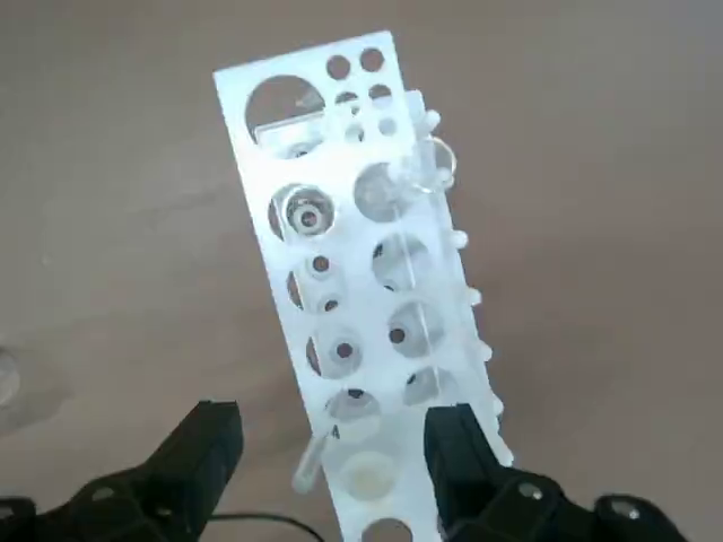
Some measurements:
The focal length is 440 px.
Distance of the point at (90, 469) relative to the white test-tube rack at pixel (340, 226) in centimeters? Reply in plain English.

About 23.7 cm, straight-line.

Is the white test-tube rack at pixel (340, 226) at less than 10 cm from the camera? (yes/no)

no

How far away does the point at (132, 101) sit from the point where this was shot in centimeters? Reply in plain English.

25.0 cm, roughly.

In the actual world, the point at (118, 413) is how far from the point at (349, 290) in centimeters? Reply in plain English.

Around 19.3 cm, point to point.

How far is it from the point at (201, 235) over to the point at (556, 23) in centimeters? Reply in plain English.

It's about 24.9 cm.

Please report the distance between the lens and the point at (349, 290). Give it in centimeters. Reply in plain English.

Somewhere near 17.1 cm.

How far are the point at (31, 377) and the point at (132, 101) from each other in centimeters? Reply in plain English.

17.7 cm or so.

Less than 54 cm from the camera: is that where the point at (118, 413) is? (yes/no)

yes

